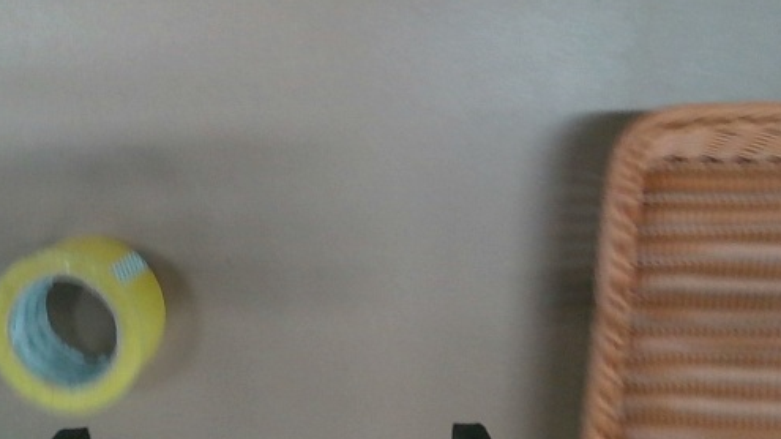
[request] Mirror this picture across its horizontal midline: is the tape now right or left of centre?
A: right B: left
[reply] B
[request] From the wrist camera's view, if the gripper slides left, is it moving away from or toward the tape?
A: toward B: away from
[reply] A
